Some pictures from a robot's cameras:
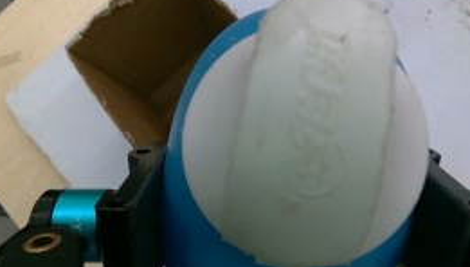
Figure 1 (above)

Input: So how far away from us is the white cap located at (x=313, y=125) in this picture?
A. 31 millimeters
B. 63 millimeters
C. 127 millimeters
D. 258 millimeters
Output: B.
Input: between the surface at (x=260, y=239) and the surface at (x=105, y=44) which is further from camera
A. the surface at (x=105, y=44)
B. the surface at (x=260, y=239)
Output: A.
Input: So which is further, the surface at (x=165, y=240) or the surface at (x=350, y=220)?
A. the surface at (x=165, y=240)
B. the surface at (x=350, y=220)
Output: A.
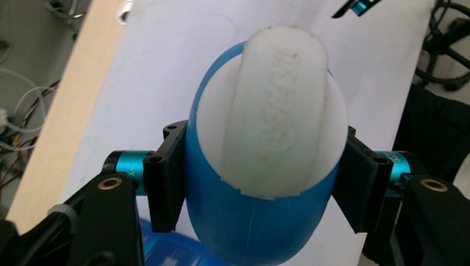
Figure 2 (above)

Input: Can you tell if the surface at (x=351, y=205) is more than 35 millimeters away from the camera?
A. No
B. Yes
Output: B.
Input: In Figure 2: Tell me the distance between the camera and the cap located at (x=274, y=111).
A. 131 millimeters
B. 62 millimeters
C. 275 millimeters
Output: B.
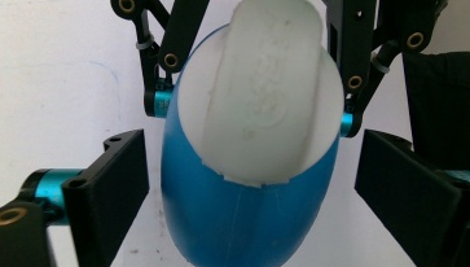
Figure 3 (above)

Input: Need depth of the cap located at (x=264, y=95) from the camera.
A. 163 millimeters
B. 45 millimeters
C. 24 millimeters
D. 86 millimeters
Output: D.
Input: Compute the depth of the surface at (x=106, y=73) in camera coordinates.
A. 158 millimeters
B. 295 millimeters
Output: B.
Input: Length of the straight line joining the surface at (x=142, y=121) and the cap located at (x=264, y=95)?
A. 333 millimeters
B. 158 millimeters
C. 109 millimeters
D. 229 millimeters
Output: D.
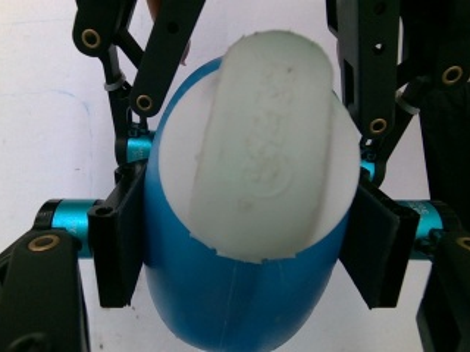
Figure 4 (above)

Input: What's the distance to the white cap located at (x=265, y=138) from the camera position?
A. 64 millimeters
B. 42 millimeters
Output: A.
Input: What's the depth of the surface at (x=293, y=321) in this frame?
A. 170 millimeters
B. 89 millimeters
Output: B.
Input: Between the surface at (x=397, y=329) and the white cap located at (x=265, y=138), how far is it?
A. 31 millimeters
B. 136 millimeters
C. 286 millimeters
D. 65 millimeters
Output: C.
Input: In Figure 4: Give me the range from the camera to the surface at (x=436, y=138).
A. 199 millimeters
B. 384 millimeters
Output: B.
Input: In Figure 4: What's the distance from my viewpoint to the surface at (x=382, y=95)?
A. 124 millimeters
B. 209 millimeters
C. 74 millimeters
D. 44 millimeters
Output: A.
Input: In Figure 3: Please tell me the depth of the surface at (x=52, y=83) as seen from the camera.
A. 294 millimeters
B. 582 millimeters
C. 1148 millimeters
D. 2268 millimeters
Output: A.
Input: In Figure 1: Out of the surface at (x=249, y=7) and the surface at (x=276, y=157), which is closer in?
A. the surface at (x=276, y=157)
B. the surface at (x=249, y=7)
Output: A.
